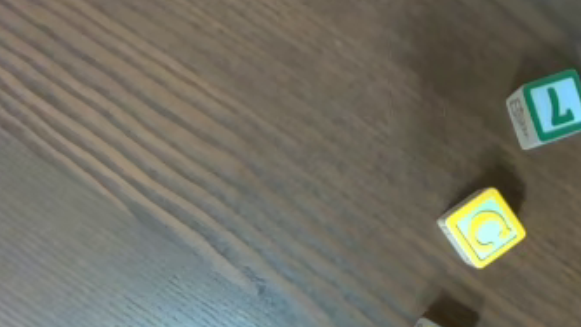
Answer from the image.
Could you check if the spot at x=307, y=84 is closer to the camera than 70 centimeters? True or false?
True.
For this image, determine the depth of the spot at x=555, y=254.
28.3 centimeters.
So how far away from us is the spot at x=387, y=106 in this picture?
30.3 centimeters.
Checking: how far is the spot at x=233, y=11 from my camera right now?
31.9 centimeters.
Could you estimate how far the spot at x=468, y=54 is from the camera?
30.2 centimeters.
need distance the spot at x=307, y=84 to the spot at x=387, y=106
4.4 centimeters.
How far is the spot at x=468, y=54 from the spot at x=233, y=11?
12.8 centimeters.
How far away does the spot at x=138, y=96 sit from the point where this was shot?
31.9 centimeters.
